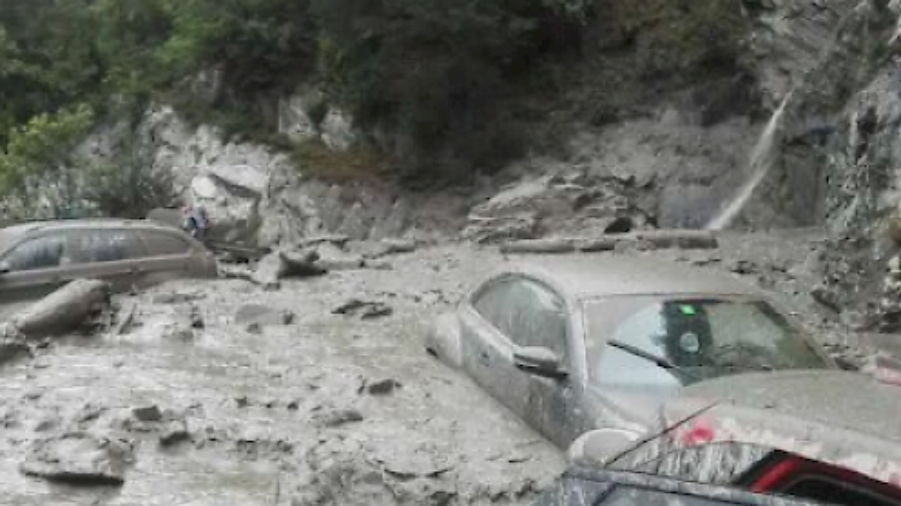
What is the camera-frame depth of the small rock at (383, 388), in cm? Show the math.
Opposite edges: (360, 391), (401, 384)
Physical span across the view ≈ 30.8 cm
Span in pixels = √((401 − 360)² + (391 − 384)²) = 42 px
Focal length ≈ 970 px
Depth = focal length × physical span ÷ span in pixels = 970 × 30.8 ÷ 42 = 711.3 cm
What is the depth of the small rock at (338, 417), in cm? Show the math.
Opposite edges: (312, 421), (363, 414)
Physical span across the view ≈ 34.3 cm
Span in pixels = √((363 − 312)² + (421 − 414)²) = 51 px
Depth = focal length × physical span ÷ span in pixels = 970 × 34.3 ÷ 51 = 652.4 cm
